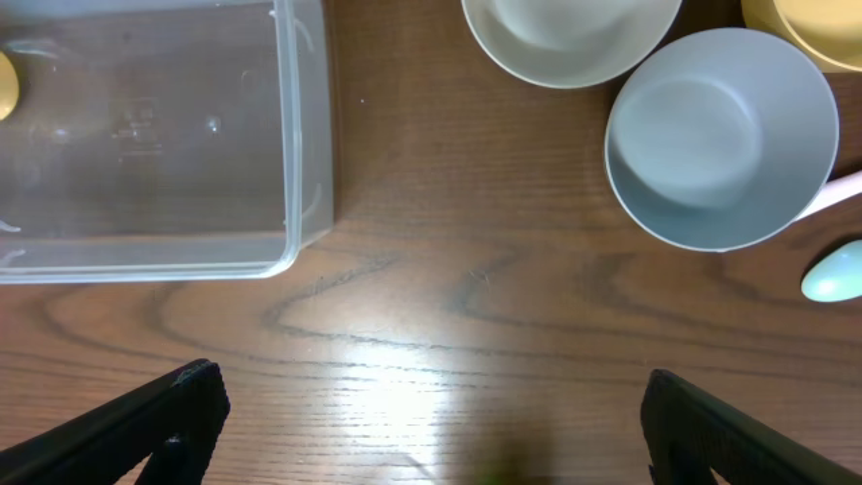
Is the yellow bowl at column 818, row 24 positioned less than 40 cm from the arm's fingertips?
yes

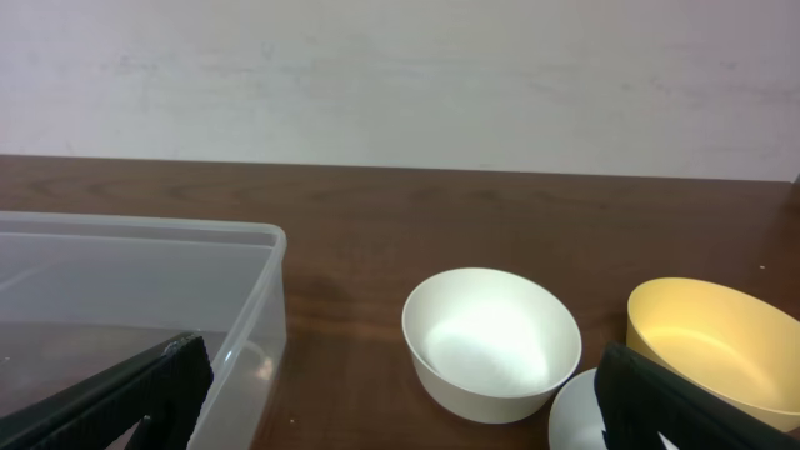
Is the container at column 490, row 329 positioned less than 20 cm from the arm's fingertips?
no

